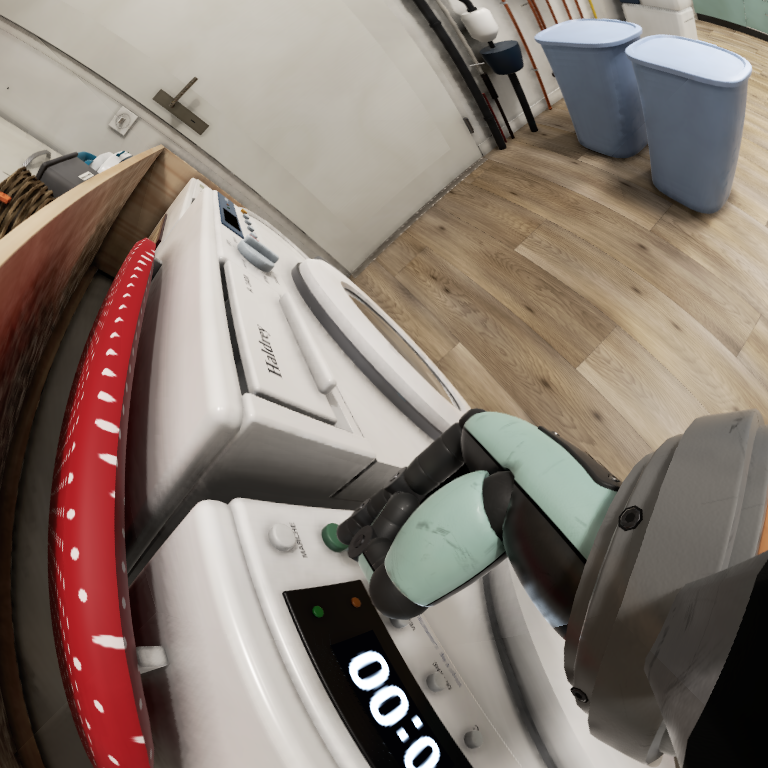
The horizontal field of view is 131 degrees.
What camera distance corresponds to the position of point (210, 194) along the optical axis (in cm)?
47.2

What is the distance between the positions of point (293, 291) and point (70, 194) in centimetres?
33.0

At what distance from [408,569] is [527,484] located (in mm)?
36

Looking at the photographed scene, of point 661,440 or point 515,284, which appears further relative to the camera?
point 515,284

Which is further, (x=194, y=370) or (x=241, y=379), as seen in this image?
(x=241, y=379)

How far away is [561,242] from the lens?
0.982m

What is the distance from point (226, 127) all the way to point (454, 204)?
995mm

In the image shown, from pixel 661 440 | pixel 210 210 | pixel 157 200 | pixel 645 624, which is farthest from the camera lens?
pixel 157 200

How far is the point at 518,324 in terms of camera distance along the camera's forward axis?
985 mm

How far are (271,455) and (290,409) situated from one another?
31 mm

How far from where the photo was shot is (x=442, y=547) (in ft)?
0.232

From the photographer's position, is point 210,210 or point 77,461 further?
point 210,210

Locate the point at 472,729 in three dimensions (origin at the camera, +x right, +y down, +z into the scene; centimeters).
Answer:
(5.0, 19.5, 11.3)

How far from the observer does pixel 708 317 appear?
0.628 m

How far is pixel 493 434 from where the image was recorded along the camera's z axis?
9.2 cm

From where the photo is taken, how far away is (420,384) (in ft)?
1.358

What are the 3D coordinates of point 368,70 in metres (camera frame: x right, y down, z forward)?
(-0.058, -1.172, 0.868)

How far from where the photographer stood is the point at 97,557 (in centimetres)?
10.2

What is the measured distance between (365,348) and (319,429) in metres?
0.207

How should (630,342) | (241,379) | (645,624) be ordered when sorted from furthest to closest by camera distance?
(630,342) > (241,379) > (645,624)

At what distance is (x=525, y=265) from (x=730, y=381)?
0.764 metres

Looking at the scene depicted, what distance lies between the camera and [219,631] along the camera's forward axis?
3.82 inches

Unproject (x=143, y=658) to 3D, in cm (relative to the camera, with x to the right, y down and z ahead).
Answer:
(-12.4, 14.2, 9.9)
